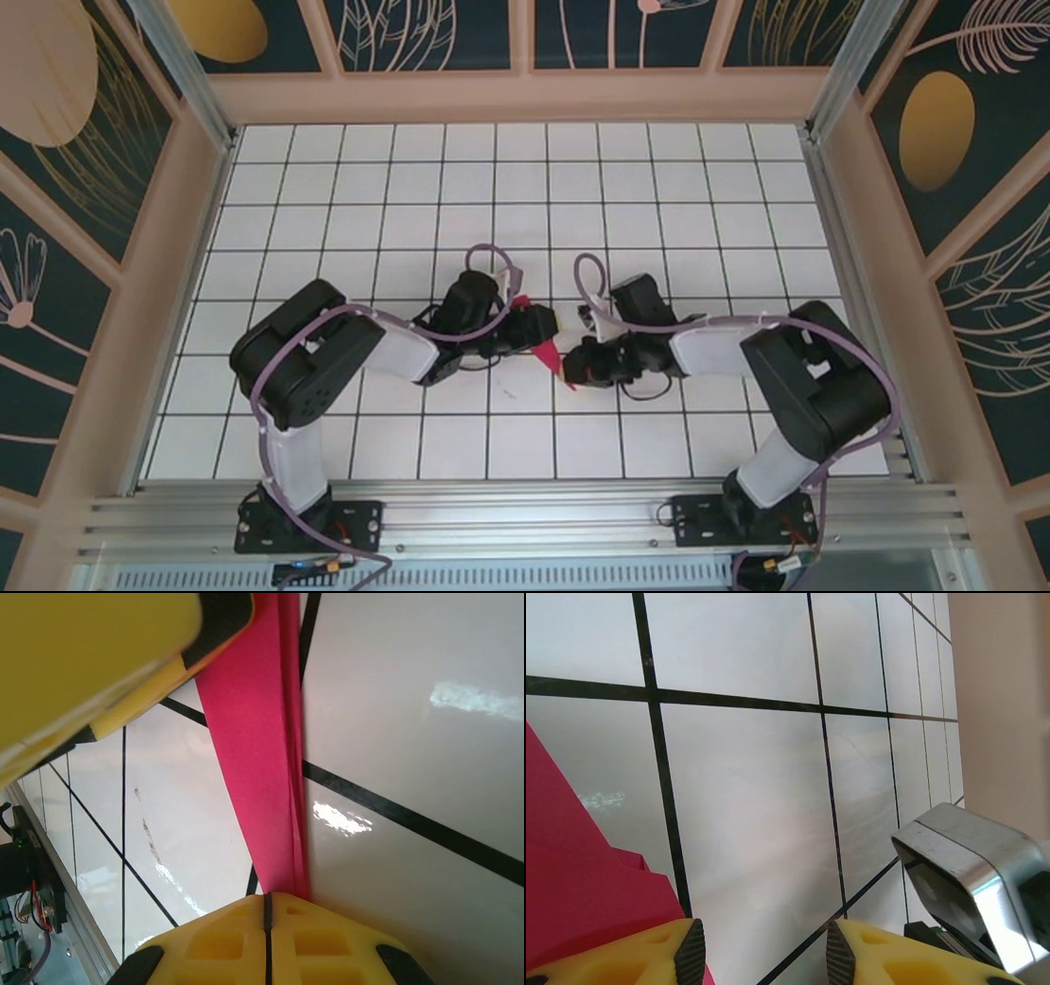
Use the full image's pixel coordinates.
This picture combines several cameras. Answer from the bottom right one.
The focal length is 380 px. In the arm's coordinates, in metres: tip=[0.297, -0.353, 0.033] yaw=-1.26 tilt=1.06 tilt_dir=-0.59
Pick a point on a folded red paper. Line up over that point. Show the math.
Folded red paper: at (533, 855)
Going straight down, the gripper lands at: (692, 922)
Offset right in the image: about -0.046 m
Offset up in the image: about 0.020 m
Image right, in the arm's axes = (cos(yaw), sin(yaw)) = (cos(-1.26), sin(-1.26)) = (0.306, -0.952)
Image up, in the arm's axes = (-sin(yaw), cos(yaw)) = (0.952, 0.306)
Move = offset right * image right + offset up * image up = -0.046 * (0.306, -0.952) + 0.020 * (0.952, 0.306) = (0.005, 0.050) m
New position = tip + move = (0.297, -0.353) + (0.005, 0.050) = (0.302, -0.303) m
Length of the move = sqrt(0.005^2 + 0.050^2) = 0.050 m
Lined up before the move (within 0.02 m)? 0.050 >= 0.02, so no
